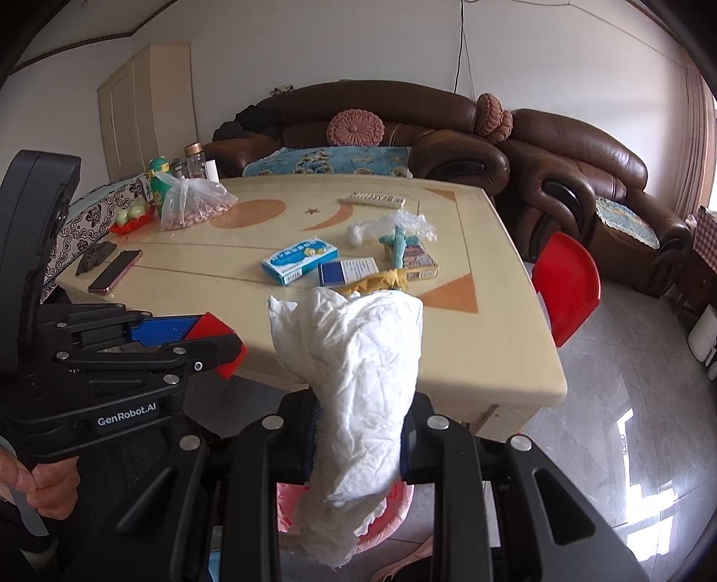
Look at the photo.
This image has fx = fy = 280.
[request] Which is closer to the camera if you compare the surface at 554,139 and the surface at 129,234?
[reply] The surface at 129,234.
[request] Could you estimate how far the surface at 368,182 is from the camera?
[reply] Roughly 81.6cm.
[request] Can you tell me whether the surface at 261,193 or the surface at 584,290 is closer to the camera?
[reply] It's the surface at 584,290.
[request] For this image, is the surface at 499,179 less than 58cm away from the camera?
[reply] No.
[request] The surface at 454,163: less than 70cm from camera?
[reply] No.
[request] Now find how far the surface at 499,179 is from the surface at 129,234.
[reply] It's about 151.0cm.
